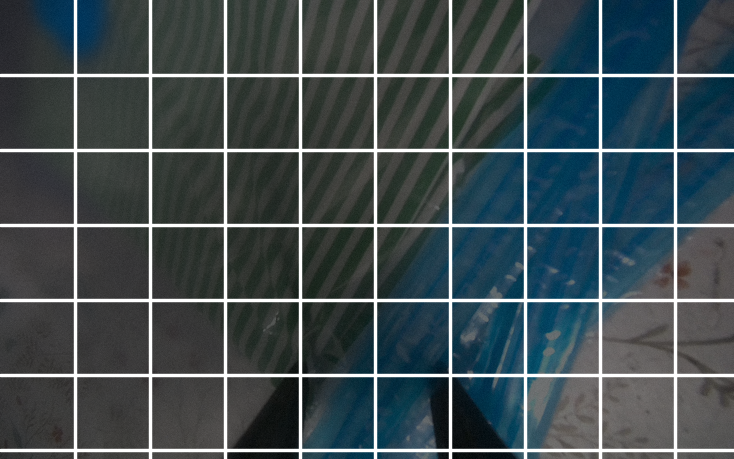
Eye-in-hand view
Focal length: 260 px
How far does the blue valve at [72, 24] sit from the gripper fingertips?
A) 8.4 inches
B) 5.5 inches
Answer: A
